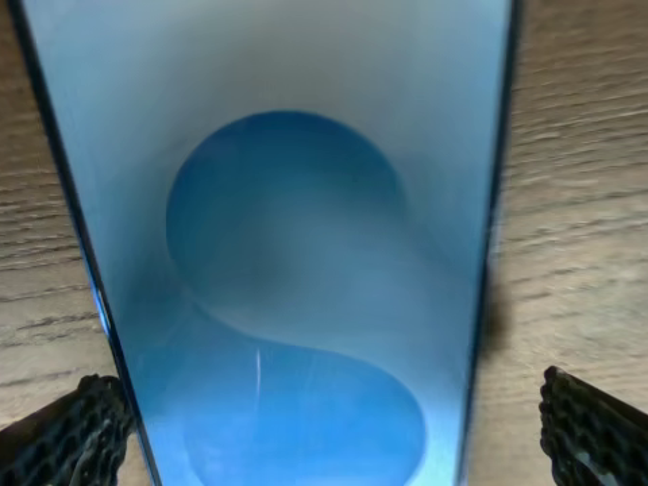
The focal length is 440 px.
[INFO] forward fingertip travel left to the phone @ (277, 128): 0.01 meters.
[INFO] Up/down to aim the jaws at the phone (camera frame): Up.
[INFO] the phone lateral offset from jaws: Left 0.01 meters.
